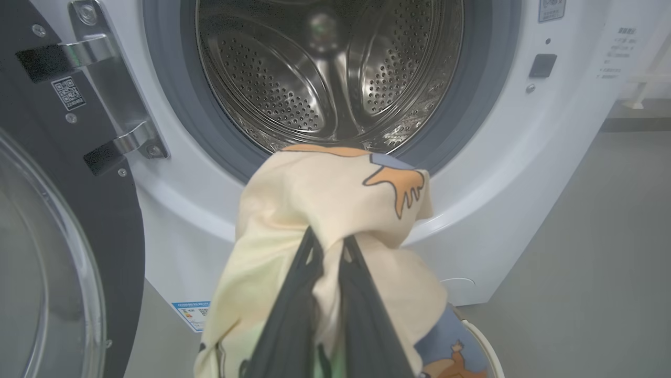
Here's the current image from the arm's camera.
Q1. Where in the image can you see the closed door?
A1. Not in the image

